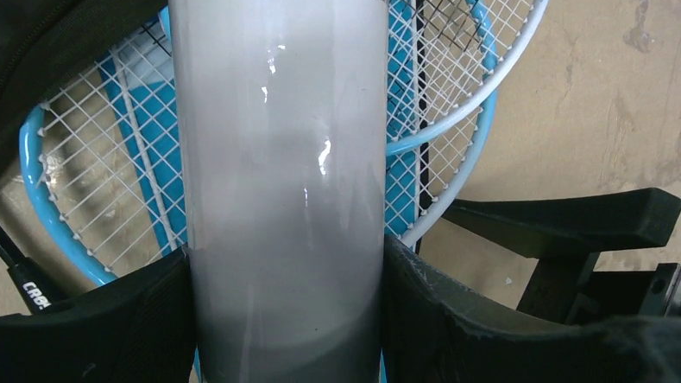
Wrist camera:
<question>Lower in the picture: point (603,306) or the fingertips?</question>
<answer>point (603,306)</answer>
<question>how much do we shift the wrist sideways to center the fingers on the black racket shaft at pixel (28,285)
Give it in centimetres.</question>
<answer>11.8 cm left</answer>
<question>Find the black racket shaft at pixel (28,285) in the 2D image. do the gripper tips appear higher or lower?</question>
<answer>higher</answer>
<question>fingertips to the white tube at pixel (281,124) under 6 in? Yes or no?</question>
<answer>yes</answer>
